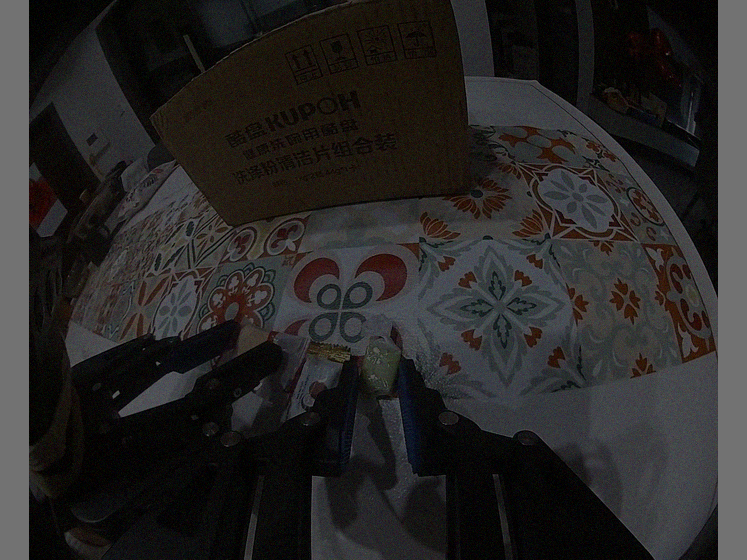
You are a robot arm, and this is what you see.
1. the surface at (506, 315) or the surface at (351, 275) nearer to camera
the surface at (506, 315)
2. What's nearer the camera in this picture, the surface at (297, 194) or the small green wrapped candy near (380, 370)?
the small green wrapped candy near (380, 370)
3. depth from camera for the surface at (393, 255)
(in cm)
16.9 centimetres
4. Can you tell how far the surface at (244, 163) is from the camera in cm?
16.8 centimetres
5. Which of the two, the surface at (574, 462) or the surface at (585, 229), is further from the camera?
the surface at (585, 229)
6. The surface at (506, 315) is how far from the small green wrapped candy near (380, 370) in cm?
7.2 centimetres
